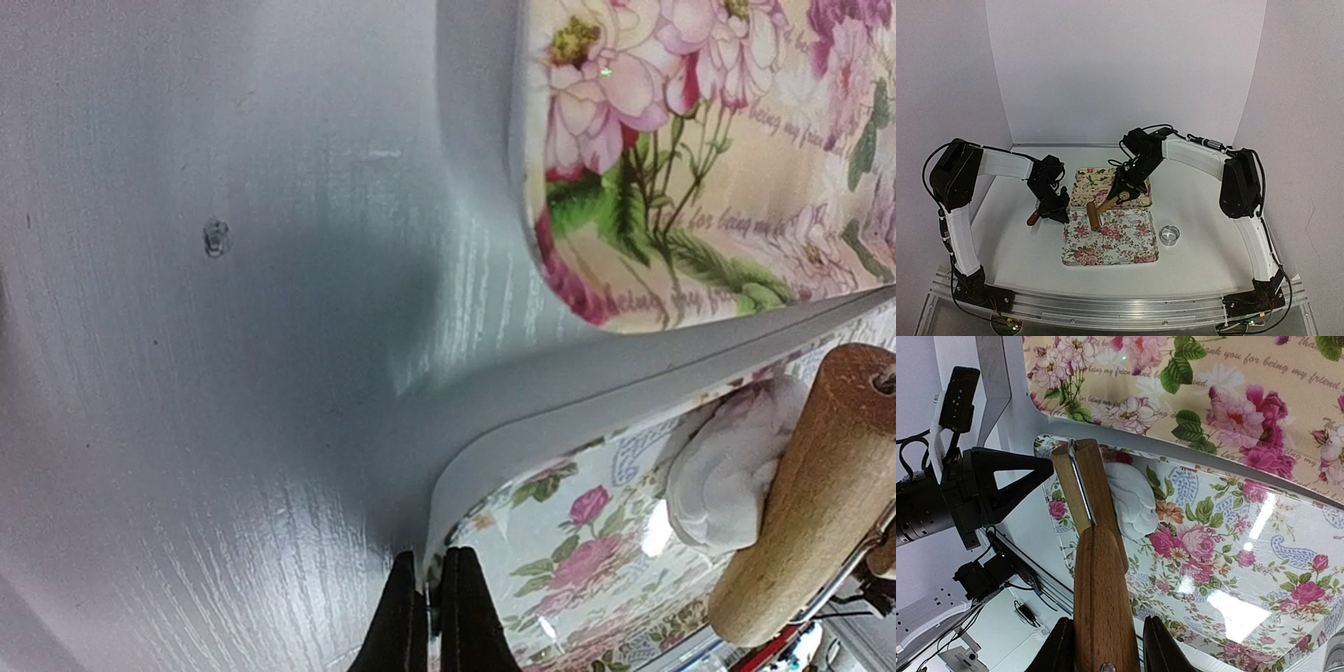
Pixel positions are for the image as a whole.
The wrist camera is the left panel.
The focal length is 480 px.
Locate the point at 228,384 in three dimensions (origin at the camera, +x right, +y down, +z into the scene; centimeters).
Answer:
(-3.0, 0.8, 6.4)

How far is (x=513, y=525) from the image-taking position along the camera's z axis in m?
0.100

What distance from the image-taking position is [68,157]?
0.140 feet

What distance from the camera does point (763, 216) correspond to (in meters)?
0.087

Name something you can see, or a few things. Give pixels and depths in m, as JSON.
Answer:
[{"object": "rolling pin", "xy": [812, 490], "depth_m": 0.075}]

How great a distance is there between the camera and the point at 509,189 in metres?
0.066

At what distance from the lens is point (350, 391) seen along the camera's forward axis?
7.2 centimetres

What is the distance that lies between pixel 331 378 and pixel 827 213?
13.1cm

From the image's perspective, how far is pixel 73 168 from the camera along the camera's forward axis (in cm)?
4.4

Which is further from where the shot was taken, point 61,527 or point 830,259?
point 830,259

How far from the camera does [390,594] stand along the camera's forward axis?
7.4cm

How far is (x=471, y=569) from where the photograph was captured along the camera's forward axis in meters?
0.081

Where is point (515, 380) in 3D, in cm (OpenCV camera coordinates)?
(1.4, 0.9, 8.3)

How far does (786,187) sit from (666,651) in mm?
252

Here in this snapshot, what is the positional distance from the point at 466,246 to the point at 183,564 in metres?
0.079

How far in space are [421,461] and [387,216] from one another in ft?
0.149

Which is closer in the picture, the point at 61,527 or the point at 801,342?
the point at 61,527

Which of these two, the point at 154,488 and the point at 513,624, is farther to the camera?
the point at 513,624
